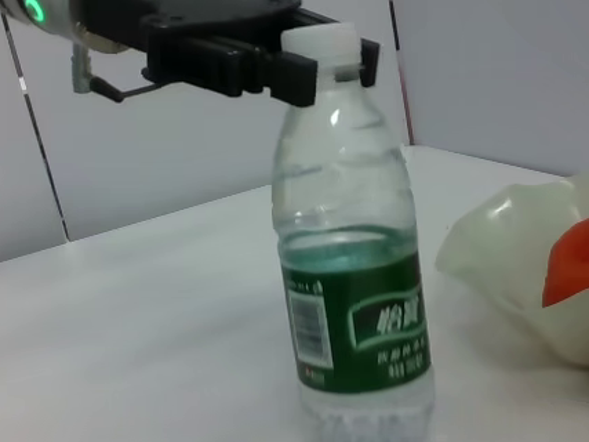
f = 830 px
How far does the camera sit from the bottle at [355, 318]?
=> around 35 centimetres
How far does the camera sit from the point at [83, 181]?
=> around 86 centimetres
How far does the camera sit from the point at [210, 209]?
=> around 87 centimetres
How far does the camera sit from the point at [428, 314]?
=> around 53 centimetres
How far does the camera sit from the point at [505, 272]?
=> around 52 centimetres
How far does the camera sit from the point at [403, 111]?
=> around 96 centimetres
